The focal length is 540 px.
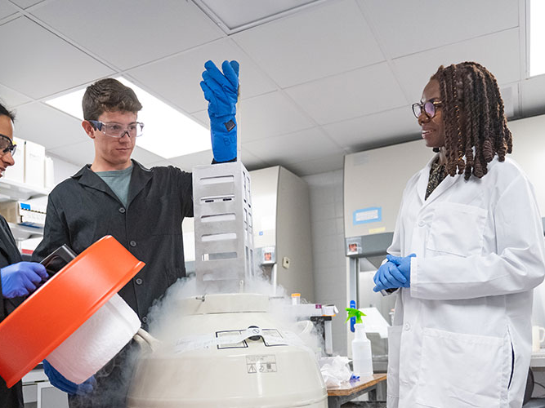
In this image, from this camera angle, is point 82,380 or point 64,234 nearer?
point 82,380

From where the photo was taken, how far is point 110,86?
1.48m

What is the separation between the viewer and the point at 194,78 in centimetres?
334

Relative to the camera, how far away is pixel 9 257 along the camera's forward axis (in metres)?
1.26

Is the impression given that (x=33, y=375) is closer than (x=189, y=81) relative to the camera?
Yes

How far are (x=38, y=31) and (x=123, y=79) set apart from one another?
0.65m

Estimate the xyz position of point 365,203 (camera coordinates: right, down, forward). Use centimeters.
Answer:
(77, 0, 443)

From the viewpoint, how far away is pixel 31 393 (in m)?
2.75

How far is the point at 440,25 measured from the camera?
114 inches

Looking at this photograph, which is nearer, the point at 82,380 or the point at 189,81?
the point at 82,380

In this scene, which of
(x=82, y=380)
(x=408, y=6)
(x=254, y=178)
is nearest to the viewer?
(x=82, y=380)

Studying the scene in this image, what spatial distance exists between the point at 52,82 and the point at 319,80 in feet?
5.50

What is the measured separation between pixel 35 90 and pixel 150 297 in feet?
8.59

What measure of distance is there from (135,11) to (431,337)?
212 centimetres

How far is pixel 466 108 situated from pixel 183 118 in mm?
2784

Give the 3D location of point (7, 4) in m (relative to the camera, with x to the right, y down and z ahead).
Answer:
(-1.26, -0.95, 2.52)

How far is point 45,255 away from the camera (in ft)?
4.34

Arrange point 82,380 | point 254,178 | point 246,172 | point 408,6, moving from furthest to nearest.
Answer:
point 254,178
point 408,6
point 246,172
point 82,380

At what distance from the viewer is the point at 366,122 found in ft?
13.6

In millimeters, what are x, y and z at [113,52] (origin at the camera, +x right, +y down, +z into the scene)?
(-901, -857, 3009)

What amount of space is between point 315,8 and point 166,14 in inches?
29.6

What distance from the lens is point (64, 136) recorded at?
4175 millimetres

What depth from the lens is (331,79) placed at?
345cm
